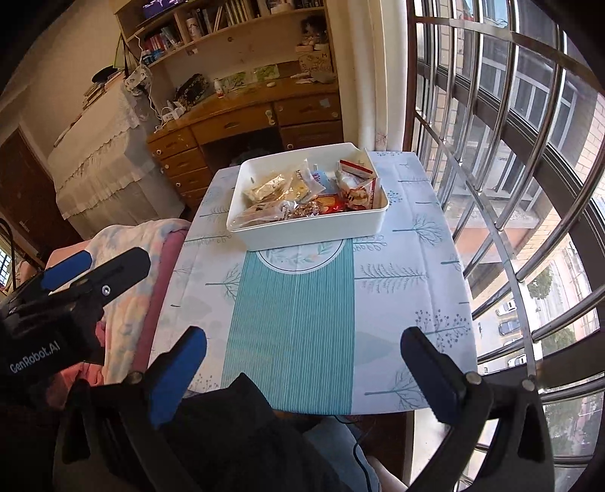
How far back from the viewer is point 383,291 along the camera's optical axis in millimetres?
406

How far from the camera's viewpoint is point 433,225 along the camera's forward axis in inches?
18.08

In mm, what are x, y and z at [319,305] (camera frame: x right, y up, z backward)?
(30, -81, -415)

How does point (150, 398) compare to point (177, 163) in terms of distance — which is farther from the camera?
point (177, 163)

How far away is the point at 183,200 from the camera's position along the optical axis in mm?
1604

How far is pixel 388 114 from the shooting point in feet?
1.66

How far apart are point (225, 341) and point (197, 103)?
63.00 inches

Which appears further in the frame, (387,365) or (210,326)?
(210,326)

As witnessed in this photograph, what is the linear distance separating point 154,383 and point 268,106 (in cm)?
121.5

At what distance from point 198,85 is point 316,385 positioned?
1.78 m

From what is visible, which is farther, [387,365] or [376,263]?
[376,263]

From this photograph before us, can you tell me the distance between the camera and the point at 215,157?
4.357ft

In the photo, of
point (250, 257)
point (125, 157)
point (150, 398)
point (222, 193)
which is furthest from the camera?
point (125, 157)

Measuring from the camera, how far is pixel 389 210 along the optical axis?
0.50 metres

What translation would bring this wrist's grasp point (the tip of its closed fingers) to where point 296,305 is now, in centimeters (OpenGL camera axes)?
(-1.4, -4.6, -29.2)

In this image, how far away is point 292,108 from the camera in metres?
0.97

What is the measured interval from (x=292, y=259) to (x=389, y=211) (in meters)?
0.25

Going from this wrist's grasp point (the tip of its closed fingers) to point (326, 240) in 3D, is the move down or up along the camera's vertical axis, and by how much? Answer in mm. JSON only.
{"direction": "up", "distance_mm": 79}

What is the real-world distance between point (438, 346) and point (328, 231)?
299 millimetres

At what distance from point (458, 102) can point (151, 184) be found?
173.0cm

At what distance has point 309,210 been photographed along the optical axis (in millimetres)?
448

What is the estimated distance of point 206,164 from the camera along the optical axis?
4.138ft

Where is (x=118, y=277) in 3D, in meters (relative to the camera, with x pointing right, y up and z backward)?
(-0.095, -0.009, -0.091)

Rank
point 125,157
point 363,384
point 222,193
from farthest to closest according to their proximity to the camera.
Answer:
1. point 125,157
2. point 222,193
3. point 363,384

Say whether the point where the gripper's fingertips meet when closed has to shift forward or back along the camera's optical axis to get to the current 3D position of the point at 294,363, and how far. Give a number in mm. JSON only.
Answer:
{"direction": "forward", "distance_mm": 237}

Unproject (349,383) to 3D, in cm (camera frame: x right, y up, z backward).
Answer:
(7.5, -19.9, -33.2)

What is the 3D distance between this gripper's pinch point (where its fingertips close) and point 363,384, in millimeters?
274
